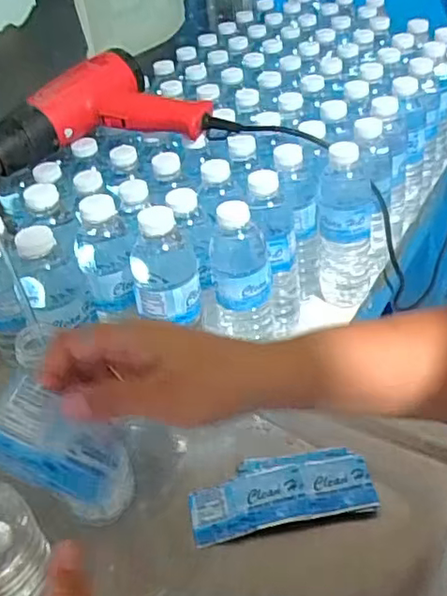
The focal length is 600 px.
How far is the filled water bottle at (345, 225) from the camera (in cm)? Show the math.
Edges: (348, 141), (343, 308)
True size ≈ 19.5 cm
Size in the image = √((348 - 343)² + (308 - 141)²) = 167 px
Distance = focal length × true size / size in the image = 600 × 19.5 / 167 = 70.1 cm
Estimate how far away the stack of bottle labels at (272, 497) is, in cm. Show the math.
Edges: (189, 512), (371, 475)
True size ≈ 15.9 cm
Size in the image = √((371 - 189)² + (512 - 475)²) = 186 px
Distance = focal length × true size / size in the image = 600 × 15.9 / 186 = 51.3 cm
